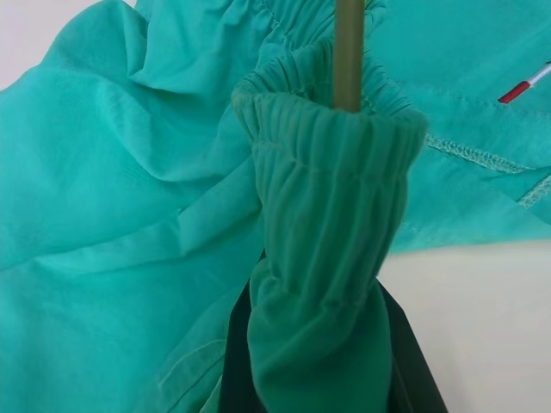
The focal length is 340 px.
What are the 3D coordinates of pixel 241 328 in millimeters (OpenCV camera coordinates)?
(-6, 22, 61)

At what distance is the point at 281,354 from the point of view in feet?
0.183

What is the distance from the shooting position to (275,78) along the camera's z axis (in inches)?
2.95

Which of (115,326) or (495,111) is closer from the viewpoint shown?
(115,326)

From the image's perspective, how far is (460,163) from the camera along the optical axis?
0.151 metres

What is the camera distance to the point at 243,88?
73 millimetres

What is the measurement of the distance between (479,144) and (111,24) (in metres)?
0.161

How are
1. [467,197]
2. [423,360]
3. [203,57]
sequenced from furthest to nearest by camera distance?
1. [467,197]
2. [203,57]
3. [423,360]

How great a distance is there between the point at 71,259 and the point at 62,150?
0.042 m

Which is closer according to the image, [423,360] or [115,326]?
[423,360]

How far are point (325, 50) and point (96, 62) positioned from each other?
9.7 cm

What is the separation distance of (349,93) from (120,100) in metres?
0.094

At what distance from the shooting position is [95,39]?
12.8cm

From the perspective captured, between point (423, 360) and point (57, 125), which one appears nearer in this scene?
point (423, 360)

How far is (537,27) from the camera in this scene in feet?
0.489

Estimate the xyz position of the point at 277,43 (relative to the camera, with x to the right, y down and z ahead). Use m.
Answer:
(0.001, -0.055, 0.112)

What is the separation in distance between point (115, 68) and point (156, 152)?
0.039m

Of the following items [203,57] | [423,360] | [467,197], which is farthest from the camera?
[467,197]

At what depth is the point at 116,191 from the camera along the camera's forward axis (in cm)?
12.5

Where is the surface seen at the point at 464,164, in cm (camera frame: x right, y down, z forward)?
(8.4, -2.0, 15.1)

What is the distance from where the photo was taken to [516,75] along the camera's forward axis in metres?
0.149

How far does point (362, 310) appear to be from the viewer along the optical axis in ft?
0.199
